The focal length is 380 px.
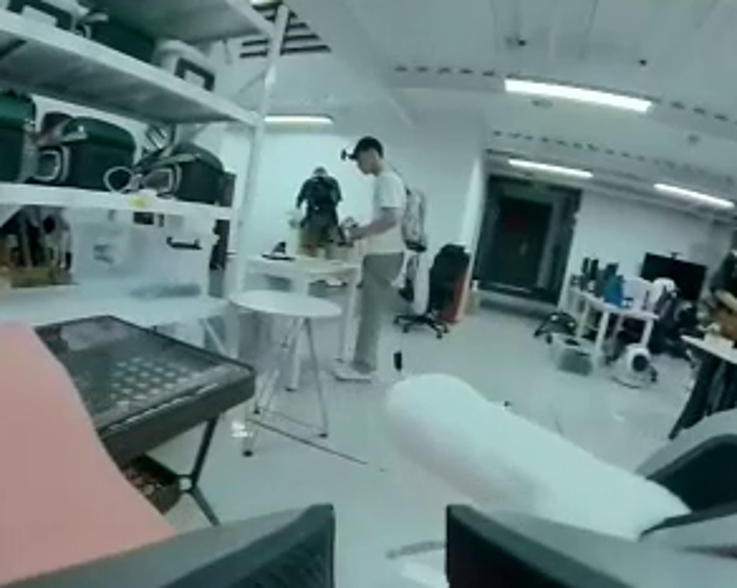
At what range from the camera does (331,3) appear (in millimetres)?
2780

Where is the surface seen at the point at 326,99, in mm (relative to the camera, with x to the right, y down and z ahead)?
(-625, -2849, 5286)

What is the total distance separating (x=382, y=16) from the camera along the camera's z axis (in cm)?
300.4

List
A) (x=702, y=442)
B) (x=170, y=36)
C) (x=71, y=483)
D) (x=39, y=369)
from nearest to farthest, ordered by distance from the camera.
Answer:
(x=702, y=442) → (x=71, y=483) → (x=39, y=369) → (x=170, y=36)

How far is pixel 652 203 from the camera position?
4496mm

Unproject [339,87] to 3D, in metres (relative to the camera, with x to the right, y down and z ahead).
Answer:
(-0.423, -2.886, 4.990)

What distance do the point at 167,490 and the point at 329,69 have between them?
202.89 inches

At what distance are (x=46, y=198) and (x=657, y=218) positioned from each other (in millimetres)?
6122

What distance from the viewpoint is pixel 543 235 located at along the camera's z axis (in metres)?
5.048

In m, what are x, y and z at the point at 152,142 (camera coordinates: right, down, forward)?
(-1.161, -0.822, 1.859)

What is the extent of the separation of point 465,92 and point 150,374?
4.198 meters

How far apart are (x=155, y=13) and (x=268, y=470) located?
2.082 m

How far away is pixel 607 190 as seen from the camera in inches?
185.59

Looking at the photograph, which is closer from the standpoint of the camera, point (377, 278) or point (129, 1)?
point (129, 1)

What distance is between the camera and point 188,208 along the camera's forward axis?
4.543 feet

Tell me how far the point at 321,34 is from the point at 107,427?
11.175 ft

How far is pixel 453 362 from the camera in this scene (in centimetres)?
343.5

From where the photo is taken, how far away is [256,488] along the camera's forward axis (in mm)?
1378

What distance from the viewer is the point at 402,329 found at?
175.47 inches

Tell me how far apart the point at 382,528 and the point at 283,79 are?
18.218 feet

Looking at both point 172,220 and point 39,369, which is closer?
point 39,369

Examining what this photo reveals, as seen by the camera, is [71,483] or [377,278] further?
[377,278]

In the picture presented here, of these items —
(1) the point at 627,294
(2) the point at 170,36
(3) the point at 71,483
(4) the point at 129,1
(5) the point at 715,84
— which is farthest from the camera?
(1) the point at 627,294
